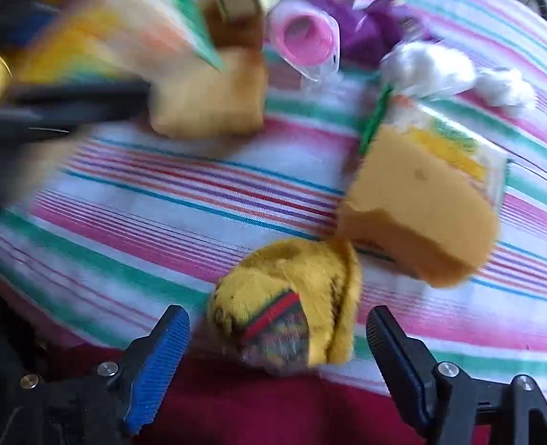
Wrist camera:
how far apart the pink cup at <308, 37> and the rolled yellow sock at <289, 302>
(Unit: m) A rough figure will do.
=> Close to 0.14m.
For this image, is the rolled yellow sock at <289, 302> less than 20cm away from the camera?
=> Yes.
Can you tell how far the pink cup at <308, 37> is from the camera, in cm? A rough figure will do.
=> Around 14cm.
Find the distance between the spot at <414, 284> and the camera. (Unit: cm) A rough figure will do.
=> Looks like 16cm.
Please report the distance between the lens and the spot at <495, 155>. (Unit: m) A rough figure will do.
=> I'd estimate 0.15m.
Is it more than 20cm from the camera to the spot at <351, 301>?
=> No.
